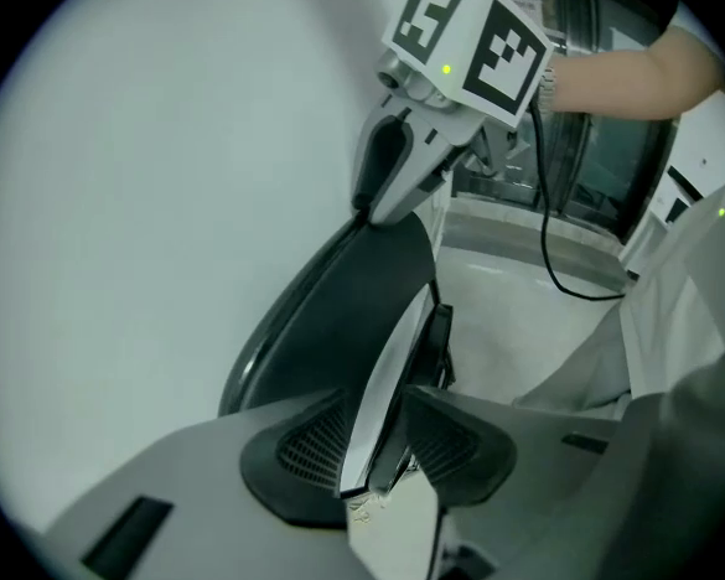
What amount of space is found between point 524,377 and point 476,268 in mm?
871

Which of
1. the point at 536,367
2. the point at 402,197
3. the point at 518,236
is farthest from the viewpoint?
the point at 518,236

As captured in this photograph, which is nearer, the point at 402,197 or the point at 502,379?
the point at 402,197

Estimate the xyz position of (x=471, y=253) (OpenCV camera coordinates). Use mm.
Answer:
(929, -322, 1444)

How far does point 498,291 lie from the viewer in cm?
115.0

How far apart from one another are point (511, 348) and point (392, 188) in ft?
3.954

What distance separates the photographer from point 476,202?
4.518 feet

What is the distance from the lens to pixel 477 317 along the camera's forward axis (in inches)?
42.08

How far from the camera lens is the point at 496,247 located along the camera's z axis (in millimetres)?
1306

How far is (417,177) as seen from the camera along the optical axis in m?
0.127

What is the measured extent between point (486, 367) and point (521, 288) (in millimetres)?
709

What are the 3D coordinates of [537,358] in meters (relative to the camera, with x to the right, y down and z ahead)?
(1.019, 0.397, 0.797)

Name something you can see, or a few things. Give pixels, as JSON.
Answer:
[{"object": "chair", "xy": [392, 367]}]

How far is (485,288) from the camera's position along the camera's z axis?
1.198 m

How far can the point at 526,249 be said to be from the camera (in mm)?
1175

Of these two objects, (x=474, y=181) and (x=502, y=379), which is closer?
(x=502, y=379)

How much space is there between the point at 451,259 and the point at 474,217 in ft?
1.620

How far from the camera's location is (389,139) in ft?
0.482
